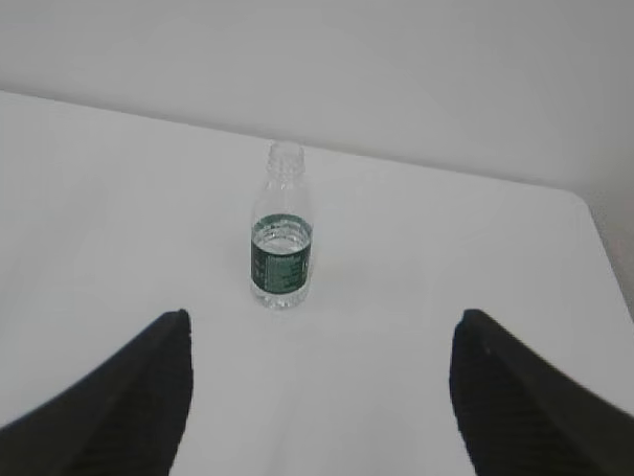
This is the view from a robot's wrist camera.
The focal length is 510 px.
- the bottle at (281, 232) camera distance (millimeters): 461
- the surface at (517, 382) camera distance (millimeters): 87
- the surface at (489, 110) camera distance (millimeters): 710
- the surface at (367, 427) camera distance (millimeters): 431
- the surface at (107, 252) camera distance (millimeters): 558
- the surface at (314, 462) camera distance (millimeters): 405
